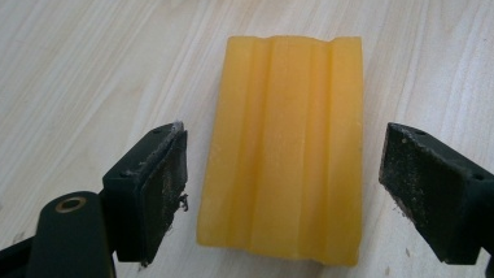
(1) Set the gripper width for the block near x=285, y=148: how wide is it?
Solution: About 6.9 cm.
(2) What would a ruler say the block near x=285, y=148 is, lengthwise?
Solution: About 10.4 cm.
